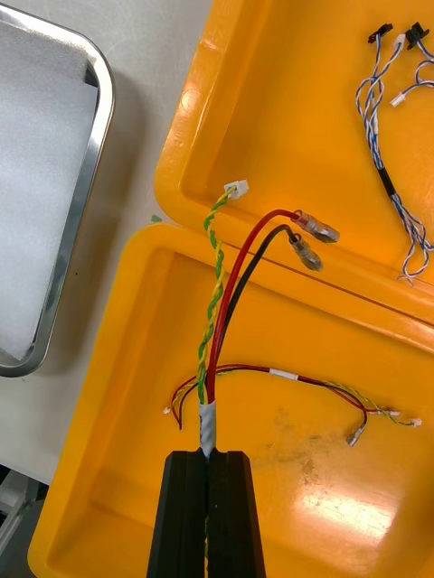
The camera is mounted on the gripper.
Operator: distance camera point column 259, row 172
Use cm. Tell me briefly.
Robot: Depth: 25.7 cm.
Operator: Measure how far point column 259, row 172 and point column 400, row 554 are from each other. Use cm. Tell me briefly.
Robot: ~34.9 cm
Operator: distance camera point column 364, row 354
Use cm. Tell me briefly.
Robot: Close to 27.5 cm.
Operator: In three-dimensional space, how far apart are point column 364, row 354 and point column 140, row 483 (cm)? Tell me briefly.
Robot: Roughly 23.2 cm.
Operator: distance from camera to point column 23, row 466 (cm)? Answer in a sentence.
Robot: Point column 23, row 466 sits about 34.5 cm away.
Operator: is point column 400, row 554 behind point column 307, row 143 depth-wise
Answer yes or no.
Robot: Yes.
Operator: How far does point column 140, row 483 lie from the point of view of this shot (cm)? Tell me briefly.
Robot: 32.8 cm, roughly.
